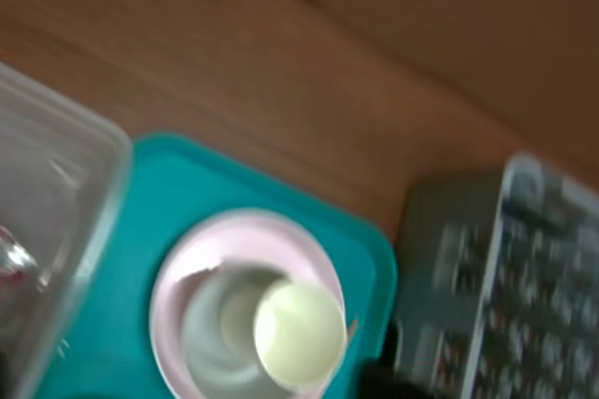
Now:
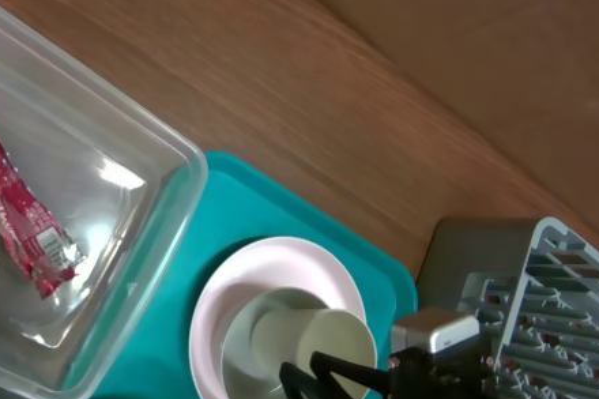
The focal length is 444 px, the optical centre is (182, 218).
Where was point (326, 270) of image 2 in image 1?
[292, 243]
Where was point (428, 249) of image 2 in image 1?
[403, 211]
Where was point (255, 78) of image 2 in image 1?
[195, 55]
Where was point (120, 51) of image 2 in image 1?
[47, 43]
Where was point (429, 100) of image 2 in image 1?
[387, 56]
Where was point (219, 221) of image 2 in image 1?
[173, 205]
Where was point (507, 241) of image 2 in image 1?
[479, 190]
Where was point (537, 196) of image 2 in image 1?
[516, 143]
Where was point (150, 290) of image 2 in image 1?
[82, 281]
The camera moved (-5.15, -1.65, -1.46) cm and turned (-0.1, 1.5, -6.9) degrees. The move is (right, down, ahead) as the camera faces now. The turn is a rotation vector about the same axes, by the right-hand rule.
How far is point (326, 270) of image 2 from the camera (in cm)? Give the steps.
Match in image 1: (292, 243)
Lens distortion: small
Corrected for the turn = (292, 243) rotated by (0.1, -1.5, 6.9) degrees = (276, 254)
Parallax in x = 276 - 326 = -50 px
Pixels from centre = 276 - 182 = 94 px
Depth = (focal length * move right - pixels from centre * move ahead) / parallax = (444 * (-5.15) - 94 * (-1.46)) / (-50) = (-2286.6 - (-137.24)) / (-50) = -2149.36 / (-50) = 43.0 cm
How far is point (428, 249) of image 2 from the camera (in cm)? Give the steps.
Match in image 1: (403, 211)
Lens distortion: small
Corrected for the turn = (403, 211) rotated by (0.1, -1.5, 6.9) degrees = (388, 236)
Parallax in x = 388 - 428 = -40 px
Pixels from centre = 388 - 182 = 206 px
Depth = (focal length * move right - pixels from centre * move ahead) / parallax = (444 * (-5.15) - 206 * (-1.46)) / (-40) = (-2286.6 - (-300.76)) / (-40) = -1985.84 / (-40) = 49.6 cm
